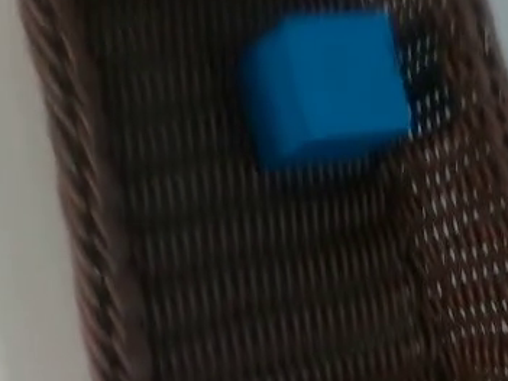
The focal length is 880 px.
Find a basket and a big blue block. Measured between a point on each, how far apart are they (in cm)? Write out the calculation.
Basket: at (368, 307), depth ≈ 40.3 cm
Big blue block: at (326, 99), depth ≈ 35.5 cm
Offset across the image ≈ 9.1 cm
Depth offset = 40.3 - 35.5 = 4.8 cm
Total distance = sqrt(offset across the image^2 + depth offset^2) = sqrt(9.1^2 + 4.8^2) = 10.3 cm
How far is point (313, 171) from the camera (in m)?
0.41
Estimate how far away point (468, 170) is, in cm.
38.2
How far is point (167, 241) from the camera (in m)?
0.38
